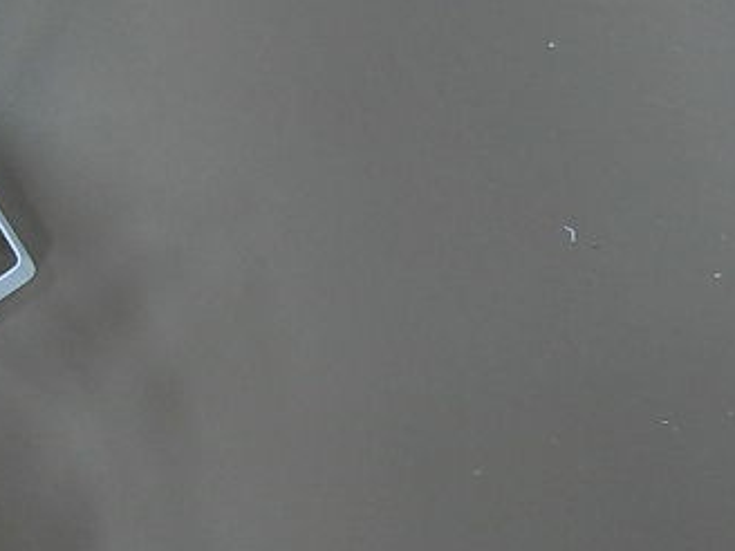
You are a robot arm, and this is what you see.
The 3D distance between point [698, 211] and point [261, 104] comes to 191 mm.
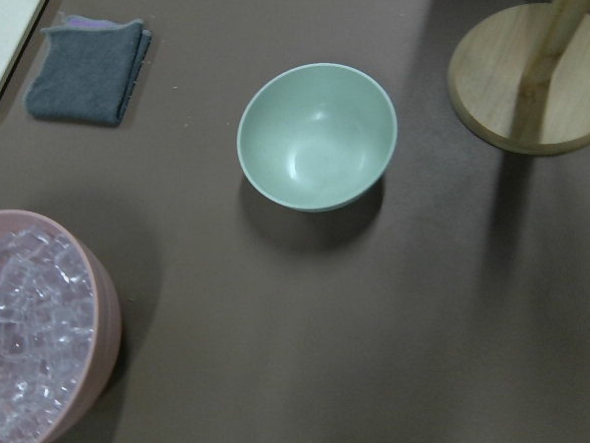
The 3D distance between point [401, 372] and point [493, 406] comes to 71 mm.
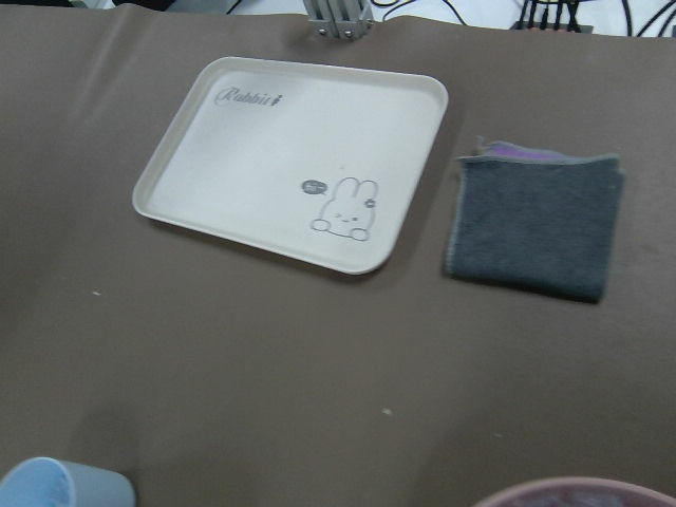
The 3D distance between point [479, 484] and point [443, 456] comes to 30 mm.
